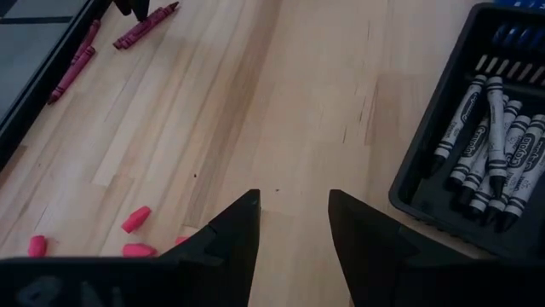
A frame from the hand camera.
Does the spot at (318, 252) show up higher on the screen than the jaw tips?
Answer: no
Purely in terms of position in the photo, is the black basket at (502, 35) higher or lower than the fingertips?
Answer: higher
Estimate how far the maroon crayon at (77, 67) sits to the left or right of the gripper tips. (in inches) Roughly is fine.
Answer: 10 left
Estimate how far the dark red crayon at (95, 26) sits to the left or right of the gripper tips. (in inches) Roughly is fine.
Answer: 10 left
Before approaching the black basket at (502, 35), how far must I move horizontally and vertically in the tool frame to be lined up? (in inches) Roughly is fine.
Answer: 6 right / 3 up
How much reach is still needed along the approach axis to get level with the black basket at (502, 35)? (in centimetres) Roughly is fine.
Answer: 11
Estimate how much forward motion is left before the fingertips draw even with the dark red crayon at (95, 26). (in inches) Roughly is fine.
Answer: 13
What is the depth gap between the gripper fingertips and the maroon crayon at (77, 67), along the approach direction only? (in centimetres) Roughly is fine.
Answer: 27
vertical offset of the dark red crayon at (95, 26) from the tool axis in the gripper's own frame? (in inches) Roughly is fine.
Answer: 4 up
